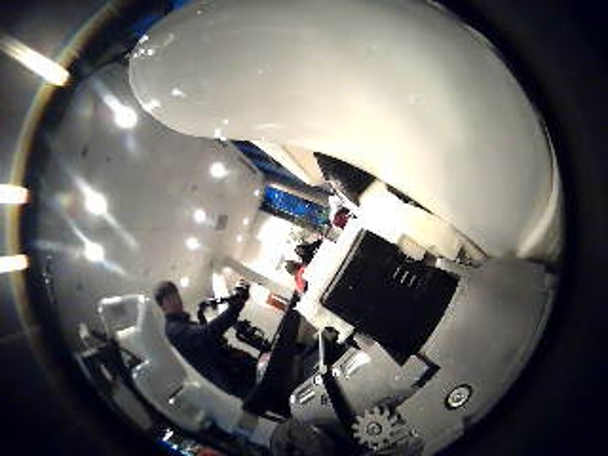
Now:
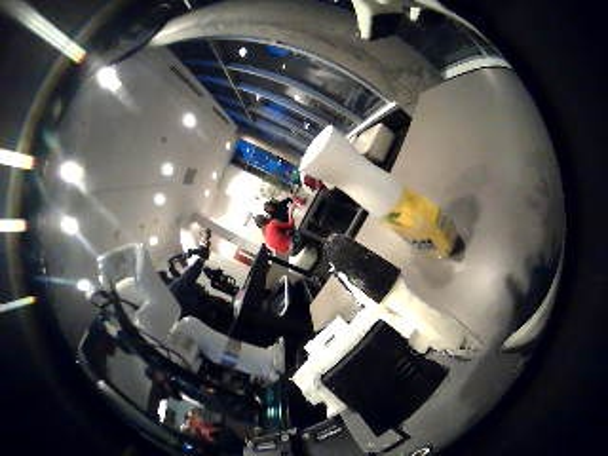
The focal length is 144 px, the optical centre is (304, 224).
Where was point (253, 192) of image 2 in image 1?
[284, 237]
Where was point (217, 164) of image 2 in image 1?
[247, 211]
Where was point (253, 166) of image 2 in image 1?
[282, 211]
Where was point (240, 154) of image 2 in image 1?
[269, 201]
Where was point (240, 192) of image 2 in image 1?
[271, 238]
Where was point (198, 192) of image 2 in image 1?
[230, 238]
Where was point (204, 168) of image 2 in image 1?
[234, 214]
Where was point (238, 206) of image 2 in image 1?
[269, 251]
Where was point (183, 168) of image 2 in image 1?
[214, 214]
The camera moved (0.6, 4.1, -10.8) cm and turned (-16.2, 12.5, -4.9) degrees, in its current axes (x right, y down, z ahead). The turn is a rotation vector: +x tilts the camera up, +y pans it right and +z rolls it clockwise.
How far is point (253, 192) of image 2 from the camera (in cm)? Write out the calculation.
In image 1: (284, 237)
Lens distortion: small
Without the rotation = (284, 237) rotated by (16.2, -12.5, 4.9) degrees = (250, 192)
Disparity in x = 250 − 253 = -3 px, too small to triangulate
Depth ≈ 552.2 cm
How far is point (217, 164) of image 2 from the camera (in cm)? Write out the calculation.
In image 1: (247, 211)
Lens distortion: too large to triangulate
Depth ≈ 472.2 cm
